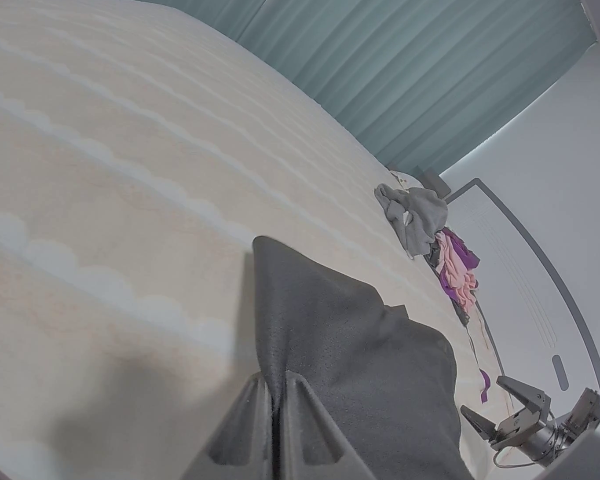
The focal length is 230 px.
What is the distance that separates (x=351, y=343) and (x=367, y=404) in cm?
4.3

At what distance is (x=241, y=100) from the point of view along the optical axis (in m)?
0.329

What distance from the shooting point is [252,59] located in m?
0.759

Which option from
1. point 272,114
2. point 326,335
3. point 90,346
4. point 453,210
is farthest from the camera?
point 453,210

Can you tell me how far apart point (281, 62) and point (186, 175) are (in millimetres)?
1474

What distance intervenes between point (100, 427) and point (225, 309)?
0.266 feet

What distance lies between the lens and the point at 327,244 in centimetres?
23.4

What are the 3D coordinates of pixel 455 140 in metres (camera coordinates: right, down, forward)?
(1.188, -0.766, 1.501)

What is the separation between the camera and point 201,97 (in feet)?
0.806

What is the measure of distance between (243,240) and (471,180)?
1822 mm

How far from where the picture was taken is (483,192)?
1.264 meters

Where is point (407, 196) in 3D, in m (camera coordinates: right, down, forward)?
(0.270, -0.111, 0.552)

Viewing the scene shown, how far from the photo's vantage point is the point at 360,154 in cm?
88.8

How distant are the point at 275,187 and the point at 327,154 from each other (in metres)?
0.292

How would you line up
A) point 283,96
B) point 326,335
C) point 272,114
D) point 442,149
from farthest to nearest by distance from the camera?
point 442,149 → point 283,96 → point 272,114 → point 326,335

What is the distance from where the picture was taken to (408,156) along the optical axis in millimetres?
1638

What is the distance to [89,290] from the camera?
0.072m

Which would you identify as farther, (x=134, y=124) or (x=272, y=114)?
(x=272, y=114)

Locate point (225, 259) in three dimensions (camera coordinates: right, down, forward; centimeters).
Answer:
(-4.6, 1.2, 13.5)

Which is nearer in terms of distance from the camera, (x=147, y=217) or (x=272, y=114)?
(x=147, y=217)

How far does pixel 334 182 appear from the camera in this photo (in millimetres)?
378

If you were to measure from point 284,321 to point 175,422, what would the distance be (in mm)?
70
